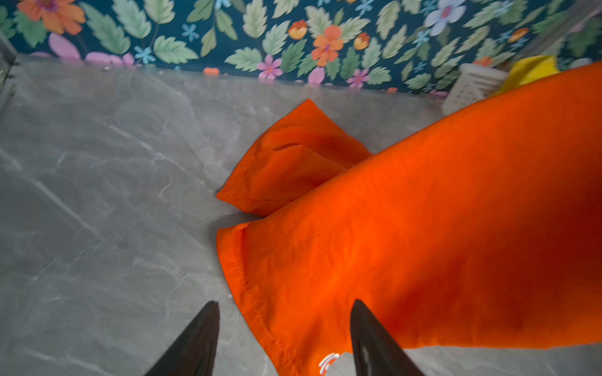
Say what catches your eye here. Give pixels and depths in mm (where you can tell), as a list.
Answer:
- yellow shorts (528,71): 607 mm
- white basket (474,85)
- small white logo (327,362): 234 mm
- orange shorts (424,244)

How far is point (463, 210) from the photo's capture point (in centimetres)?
19.7

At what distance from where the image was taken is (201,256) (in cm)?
29.1

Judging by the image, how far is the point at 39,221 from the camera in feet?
0.81

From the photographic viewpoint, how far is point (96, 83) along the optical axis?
0.35 m

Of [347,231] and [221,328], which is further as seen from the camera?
[221,328]

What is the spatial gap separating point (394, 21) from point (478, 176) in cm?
45.4

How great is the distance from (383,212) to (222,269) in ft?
0.66

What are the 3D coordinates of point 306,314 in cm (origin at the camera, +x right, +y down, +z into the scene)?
(0.5, 12.5, 22.7)

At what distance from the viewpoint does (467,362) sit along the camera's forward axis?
348 millimetres

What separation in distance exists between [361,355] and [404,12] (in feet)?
1.99

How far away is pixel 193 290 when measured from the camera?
27.1cm

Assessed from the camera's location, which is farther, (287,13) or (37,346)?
(287,13)

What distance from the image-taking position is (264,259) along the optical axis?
0.795 feet

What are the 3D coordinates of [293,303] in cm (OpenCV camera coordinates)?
(-0.9, 11.4, 22.6)

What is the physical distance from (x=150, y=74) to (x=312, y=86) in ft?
1.14

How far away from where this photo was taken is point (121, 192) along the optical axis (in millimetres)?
293

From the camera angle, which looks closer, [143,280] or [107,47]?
[143,280]
